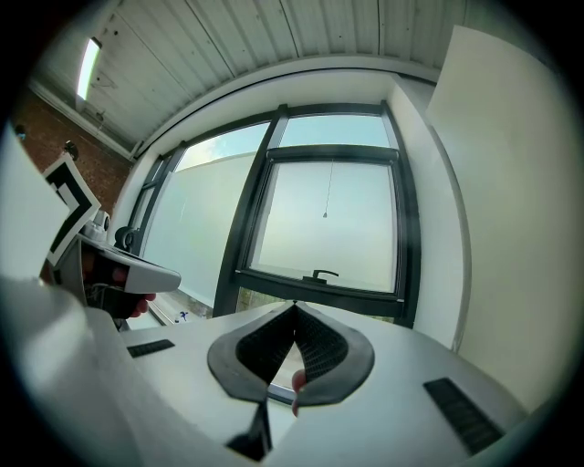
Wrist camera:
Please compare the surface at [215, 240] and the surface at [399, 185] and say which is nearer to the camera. The surface at [399, 185].
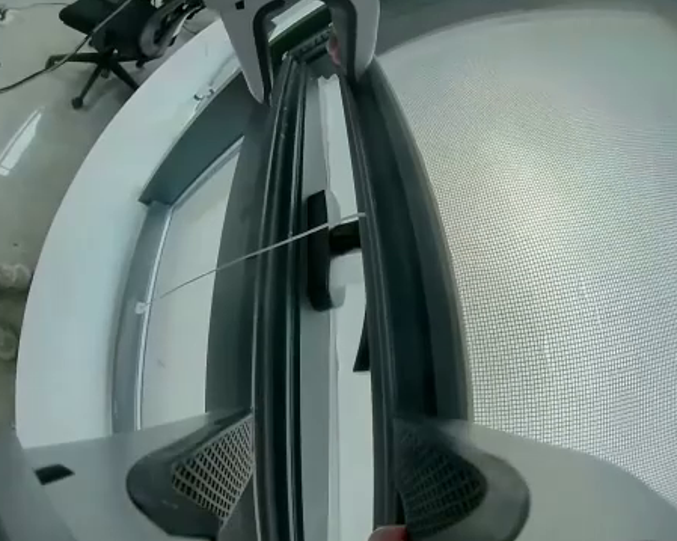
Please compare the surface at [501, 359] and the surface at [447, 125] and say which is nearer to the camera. The surface at [501, 359].
